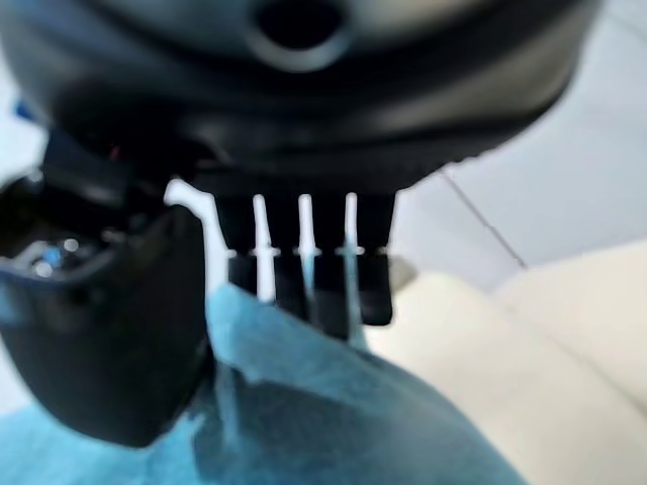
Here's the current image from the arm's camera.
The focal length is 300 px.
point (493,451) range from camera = 81 millimeters
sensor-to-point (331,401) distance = 72 millimeters
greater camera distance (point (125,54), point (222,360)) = point (222,360)
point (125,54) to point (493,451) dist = 115 millimeters
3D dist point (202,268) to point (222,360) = 25 millimeters
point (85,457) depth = 64 millimeters
